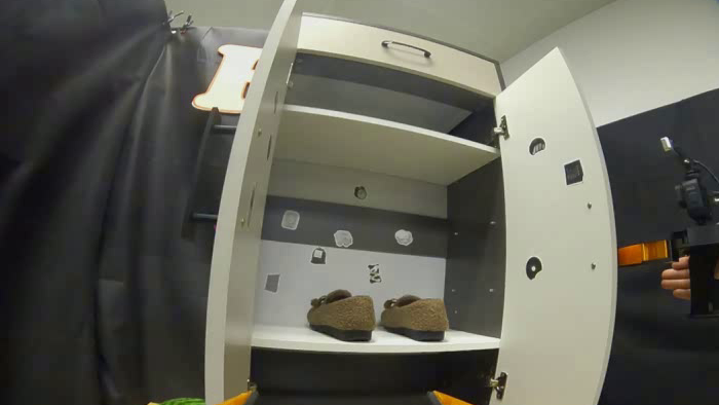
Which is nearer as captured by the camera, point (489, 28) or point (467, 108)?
point (467, 108)

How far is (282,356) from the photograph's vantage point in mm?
631

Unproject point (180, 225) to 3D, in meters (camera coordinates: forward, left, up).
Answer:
(0.745, 0.454, -0.052)

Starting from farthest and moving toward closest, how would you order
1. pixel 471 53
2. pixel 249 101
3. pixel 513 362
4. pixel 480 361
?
pixel 471 53
pixel 480 361
pixel 513 362
pixel 249 101

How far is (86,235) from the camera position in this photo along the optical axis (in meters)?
0.544

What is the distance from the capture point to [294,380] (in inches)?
24.29

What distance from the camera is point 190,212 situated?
760 millimetres

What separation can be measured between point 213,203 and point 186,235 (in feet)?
0.388

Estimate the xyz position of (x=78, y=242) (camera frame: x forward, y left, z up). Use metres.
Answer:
(0.518, 0.611, -0.066)

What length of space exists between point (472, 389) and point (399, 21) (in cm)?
222.0

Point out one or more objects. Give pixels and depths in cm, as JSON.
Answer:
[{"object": "white shoe cabinet", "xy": [386, 145], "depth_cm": 70.0}]

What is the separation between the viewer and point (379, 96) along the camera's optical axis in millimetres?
779

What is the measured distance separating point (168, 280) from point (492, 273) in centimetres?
75.6

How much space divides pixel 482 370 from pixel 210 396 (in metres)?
0.544

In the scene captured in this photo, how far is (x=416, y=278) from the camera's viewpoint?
0.787 m

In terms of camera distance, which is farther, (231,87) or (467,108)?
(231,87)

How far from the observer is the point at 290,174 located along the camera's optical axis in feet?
2.535

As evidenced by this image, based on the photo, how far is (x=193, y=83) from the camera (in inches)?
33.77
